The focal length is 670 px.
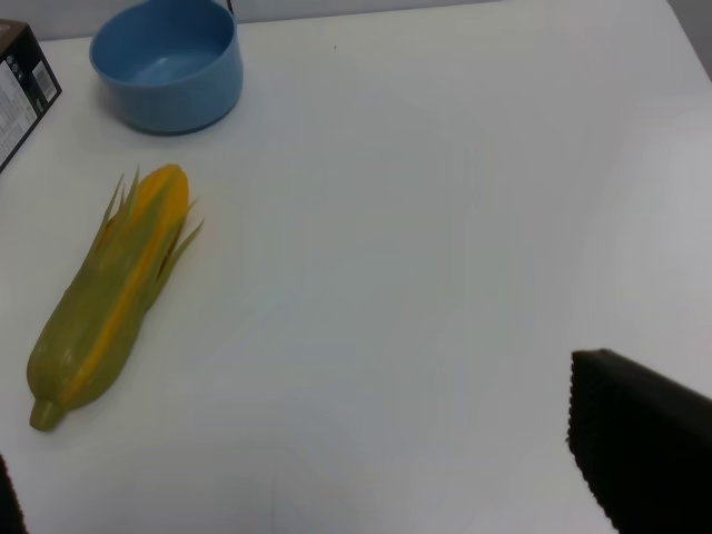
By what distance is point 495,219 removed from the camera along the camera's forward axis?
434 mm

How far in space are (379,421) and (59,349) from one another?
0.17 m

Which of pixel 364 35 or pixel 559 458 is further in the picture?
pixel 364 35

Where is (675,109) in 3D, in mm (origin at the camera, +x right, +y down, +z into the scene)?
(232, -117, 488)

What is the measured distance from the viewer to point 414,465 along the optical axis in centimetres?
33.1

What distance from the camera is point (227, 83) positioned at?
1.655 feet

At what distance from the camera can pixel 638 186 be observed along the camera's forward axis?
1.451ft

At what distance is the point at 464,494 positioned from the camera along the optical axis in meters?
0.32

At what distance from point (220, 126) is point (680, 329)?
1.149 ft

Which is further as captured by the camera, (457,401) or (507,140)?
(507,140)

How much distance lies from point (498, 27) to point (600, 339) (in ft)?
1.06

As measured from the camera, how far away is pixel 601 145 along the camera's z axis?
47.1 centimetres

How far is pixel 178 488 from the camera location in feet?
1.09

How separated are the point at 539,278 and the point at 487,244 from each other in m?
0.04

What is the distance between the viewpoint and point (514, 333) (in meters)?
0.37

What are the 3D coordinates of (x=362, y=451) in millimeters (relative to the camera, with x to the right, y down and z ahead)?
(4, 90, 338)
